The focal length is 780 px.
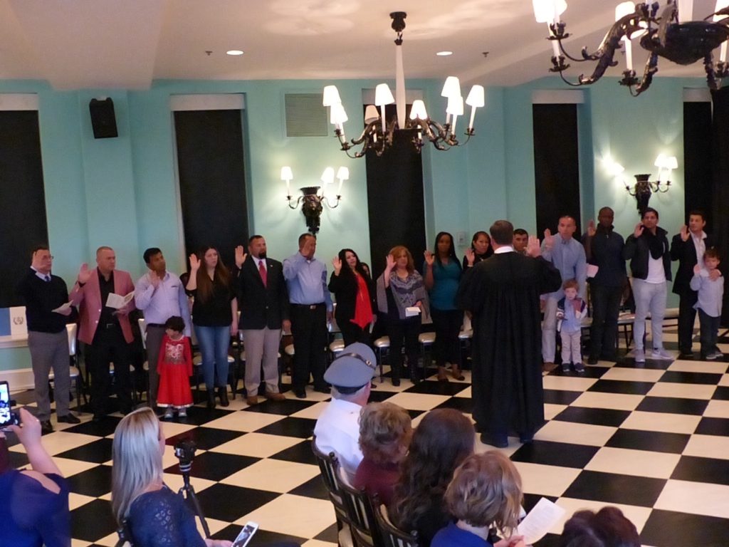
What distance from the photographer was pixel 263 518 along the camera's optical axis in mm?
4219

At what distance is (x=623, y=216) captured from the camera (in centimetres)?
963

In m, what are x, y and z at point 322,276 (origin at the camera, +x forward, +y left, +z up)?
(7.05, 0.38, -0.03)

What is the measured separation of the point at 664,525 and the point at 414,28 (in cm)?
434

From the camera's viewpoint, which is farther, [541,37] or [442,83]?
[442,83]

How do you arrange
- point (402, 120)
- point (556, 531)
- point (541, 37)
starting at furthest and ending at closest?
point (541, 37)
point (402, 120)
point (556, 531)

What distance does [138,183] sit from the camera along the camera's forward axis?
796cm

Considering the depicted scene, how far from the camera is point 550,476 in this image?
4.64 metres

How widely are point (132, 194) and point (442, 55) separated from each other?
3.34 meters

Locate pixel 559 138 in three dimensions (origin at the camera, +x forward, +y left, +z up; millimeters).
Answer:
(9633, -2395, 1660)

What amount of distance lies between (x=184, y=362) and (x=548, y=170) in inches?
208

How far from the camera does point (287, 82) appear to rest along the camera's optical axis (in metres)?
8.46

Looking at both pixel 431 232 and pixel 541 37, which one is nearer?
pixel 541 37

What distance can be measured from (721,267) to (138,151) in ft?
21.7

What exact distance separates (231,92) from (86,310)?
118 inches

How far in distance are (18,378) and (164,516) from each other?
609 cm

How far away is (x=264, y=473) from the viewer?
495cm

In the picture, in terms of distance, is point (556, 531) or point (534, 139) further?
point (534, 139)

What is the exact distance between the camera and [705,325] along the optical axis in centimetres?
751

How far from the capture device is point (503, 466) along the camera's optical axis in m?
2.24

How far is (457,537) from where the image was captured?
219 cm

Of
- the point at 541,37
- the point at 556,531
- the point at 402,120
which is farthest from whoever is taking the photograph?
the point at 541,37

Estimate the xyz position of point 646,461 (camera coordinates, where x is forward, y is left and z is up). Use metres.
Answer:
(4.79, -1.73, -1.15)
